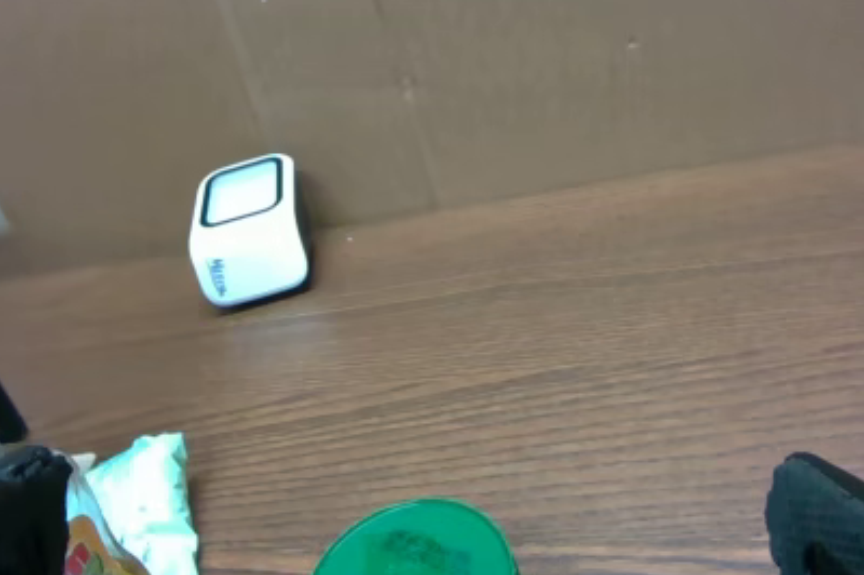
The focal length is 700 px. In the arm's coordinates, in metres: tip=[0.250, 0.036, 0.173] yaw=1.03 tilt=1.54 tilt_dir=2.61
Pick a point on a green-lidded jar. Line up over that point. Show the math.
Green-lidded jar: pixel (420, 565)
Spot straight below the gripper: below the image
Offset right in the image ≈ -0.032 m
Offset up in the image ≈ 0.074 m
Image right, in the arm's axes = (cos(yaw), sin(yaw)) = (cos(1.03), sin(1.03)) = (0.515, 0.857)
Image up, in the arm's axes = (-sin(yaw), cos(yaw)) = (-0.857, 0.515)
Move = offset right × image right + offset up × image up = -0.032 × (0.515, 0.857) + 0.074 × (-0.857, 0.515) = (-0.080, 0.011) m
Goal = tip + move = (0.250, 0.036) + (-0.080, 0.011) = (0.170, 0.047) m
Length of the move = √((-0.080)² + 0.011²) = 0.081 m
Lined up already (within 0.02 m)? 0.081 ≥ 0.02, so no
